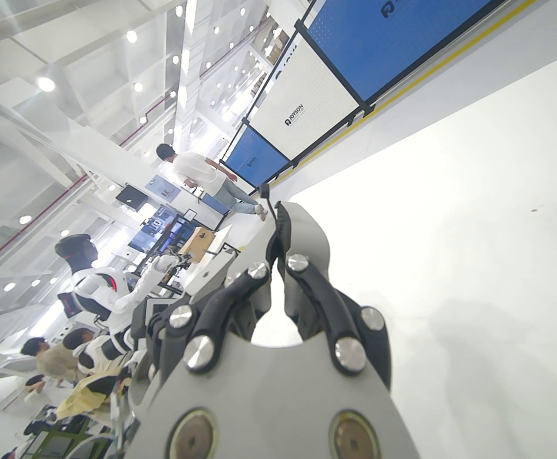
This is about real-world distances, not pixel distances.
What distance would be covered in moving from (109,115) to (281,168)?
5.136 meters

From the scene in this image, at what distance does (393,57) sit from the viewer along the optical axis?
69.56 inches

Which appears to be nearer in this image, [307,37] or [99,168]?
[307,37]

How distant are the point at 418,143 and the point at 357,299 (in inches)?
11.44

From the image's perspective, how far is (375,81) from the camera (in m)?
1.958

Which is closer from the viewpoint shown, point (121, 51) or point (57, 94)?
point (57, 94)

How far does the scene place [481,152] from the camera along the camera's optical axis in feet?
0.810

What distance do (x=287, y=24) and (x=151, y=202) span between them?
18.705ft

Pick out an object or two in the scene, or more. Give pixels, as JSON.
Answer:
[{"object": "zip tie", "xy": [270, 207]}]

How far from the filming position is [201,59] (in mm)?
5361

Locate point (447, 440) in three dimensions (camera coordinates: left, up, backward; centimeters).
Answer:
(-12.0, -16.3, -14.1)

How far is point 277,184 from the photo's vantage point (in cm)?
338.5

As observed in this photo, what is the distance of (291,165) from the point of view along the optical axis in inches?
131.42

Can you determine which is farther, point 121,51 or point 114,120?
point 114,120

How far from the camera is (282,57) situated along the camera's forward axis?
7.006 ft

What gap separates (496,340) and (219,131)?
22.103 feet

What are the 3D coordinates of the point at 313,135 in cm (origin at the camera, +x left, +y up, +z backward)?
(-44.0, 115.1, -272.5)

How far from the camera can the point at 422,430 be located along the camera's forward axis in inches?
6.05
